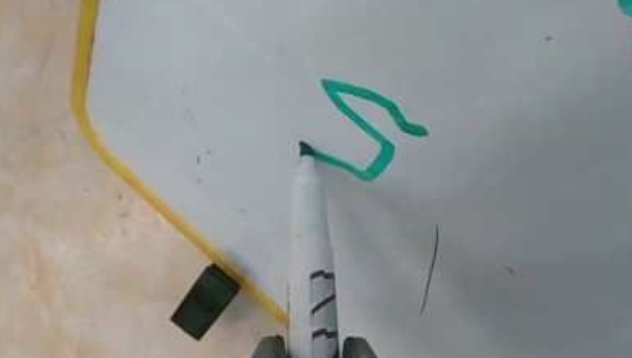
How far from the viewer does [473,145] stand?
146 millimetres

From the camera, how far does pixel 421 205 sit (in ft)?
0.544

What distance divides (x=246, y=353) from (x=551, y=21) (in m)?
0.180

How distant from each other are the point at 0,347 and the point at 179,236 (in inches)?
3.31

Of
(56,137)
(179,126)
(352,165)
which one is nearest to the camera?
(352,165)

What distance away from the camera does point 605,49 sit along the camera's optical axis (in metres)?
0.119

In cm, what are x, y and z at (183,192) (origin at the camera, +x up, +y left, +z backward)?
(-0.5, 4.2, -22.5)

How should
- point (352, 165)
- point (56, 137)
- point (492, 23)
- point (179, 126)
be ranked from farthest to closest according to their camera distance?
point (56, 137)
point (179, 126)
point (352, 165)
point (492, 23)

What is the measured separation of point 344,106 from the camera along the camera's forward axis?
0.162 meters

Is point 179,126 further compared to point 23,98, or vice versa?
point 23,98

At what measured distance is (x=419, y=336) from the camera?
0.638 ft

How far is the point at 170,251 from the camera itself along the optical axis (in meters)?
0.265

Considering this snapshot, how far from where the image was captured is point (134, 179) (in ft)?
0.780

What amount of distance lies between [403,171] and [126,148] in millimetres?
105

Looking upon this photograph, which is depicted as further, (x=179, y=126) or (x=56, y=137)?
(x=56, y=137)

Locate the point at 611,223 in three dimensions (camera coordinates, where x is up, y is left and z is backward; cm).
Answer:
(-0.9, -5.9, -13.7)

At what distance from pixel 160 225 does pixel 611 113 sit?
0.181m

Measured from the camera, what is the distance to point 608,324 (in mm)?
151

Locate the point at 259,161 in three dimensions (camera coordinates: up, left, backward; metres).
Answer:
(0.004, 0.015, -0.192)

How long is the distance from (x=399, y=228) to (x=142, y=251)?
0.126 m

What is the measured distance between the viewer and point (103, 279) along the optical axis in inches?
10.51

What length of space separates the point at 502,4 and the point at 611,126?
0.096 ft

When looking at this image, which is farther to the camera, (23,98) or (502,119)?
(23,98)
